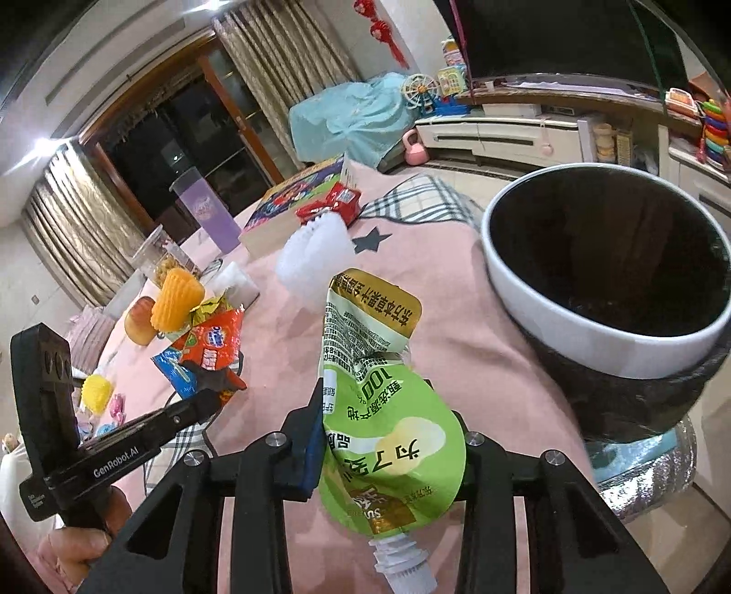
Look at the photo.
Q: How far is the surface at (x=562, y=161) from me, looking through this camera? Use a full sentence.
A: In this image, the depth of the surface at (x=562, y=161) is roughly 86.7 cm.
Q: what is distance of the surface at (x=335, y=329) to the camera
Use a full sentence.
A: The surface at (x=335, y=329) appears at a camera distance of 11.4 cm.
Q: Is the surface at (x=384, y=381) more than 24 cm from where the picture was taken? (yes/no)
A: No
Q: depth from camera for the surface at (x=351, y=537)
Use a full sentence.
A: As far as I can tell, the surface at (x=351, y=537) is 10.4 cm from the camera.
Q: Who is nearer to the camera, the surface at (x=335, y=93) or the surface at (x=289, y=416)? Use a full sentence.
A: Out of the surface at (x=335, y=93) and the surface at (x=289, y=416), closest to the camera is the surface at (x=289, y=416).
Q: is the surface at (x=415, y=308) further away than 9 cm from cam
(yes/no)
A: Yes
